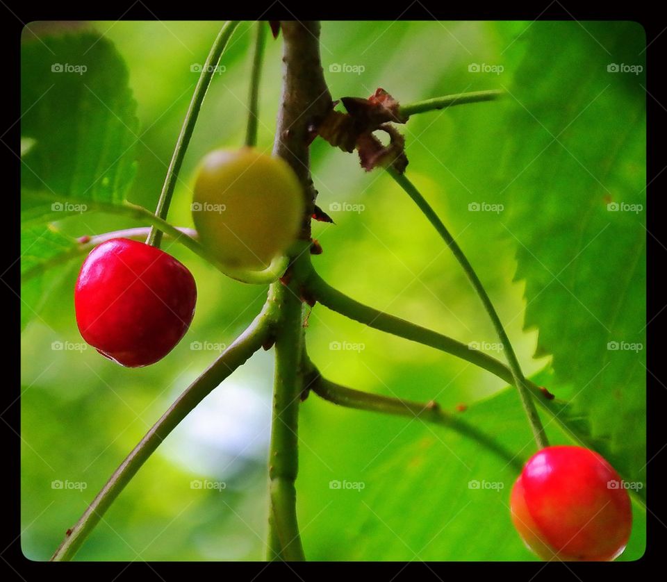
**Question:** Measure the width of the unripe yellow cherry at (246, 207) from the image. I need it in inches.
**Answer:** 0.6 inches

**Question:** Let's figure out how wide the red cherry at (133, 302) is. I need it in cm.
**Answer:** 1.9 centimeters

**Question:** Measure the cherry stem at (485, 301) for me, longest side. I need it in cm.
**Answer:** 4.9 centimeters

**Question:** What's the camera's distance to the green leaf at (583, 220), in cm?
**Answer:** 19.1 centimeters

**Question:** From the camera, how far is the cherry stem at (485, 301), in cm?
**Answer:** 18.3 centimeters

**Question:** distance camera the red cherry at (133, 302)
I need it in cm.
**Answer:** 17.4 centimeters

